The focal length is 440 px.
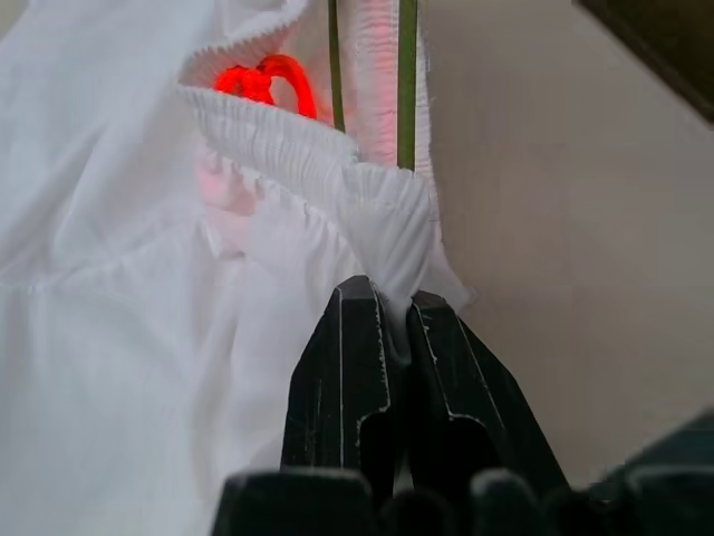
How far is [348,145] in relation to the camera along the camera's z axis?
0.092 m

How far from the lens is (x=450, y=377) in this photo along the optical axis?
0.203 feet

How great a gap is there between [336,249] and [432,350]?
0.043m

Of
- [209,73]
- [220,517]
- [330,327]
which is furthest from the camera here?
[209,73]

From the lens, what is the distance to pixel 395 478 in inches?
2.58

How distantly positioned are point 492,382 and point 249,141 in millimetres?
84

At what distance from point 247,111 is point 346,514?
0.094 m

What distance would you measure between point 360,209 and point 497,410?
42 mm

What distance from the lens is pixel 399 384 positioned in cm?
6.6

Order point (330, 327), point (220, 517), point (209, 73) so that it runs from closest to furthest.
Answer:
point (220, 517) → point (330, 327) → point (209, 73)

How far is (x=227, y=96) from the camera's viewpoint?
0.367 ft

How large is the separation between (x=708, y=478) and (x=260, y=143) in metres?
0.105

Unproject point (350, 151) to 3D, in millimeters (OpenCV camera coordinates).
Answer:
(0, -23, 91)

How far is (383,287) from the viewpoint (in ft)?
0.253

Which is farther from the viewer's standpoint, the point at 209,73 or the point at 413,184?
the point at 209,73

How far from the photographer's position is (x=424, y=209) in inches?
3.04

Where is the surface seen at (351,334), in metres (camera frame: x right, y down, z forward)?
(0.000, 0.011, 0.068)

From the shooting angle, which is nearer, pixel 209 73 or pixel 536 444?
pixel 536 444

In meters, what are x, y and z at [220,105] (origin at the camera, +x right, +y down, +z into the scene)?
(-0.034, -0.041, 0.114)

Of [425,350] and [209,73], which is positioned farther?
[209,73]

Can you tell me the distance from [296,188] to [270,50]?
51 millimetres

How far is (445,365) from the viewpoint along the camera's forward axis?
0.064 meters

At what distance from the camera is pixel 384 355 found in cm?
6.5
